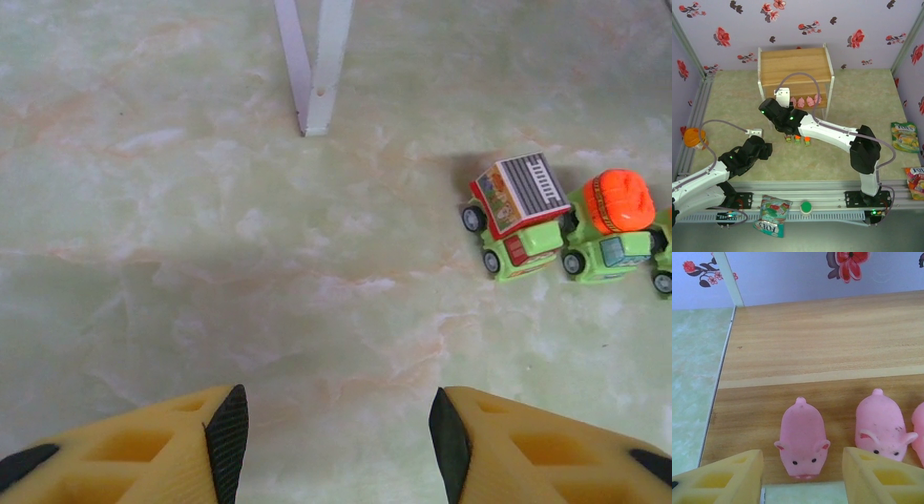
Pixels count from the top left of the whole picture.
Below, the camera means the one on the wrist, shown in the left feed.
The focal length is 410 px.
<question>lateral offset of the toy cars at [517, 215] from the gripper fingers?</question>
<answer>7.3cm to the right</answer>
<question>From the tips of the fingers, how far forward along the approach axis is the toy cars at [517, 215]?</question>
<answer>Roughly 9.0cm</answer>
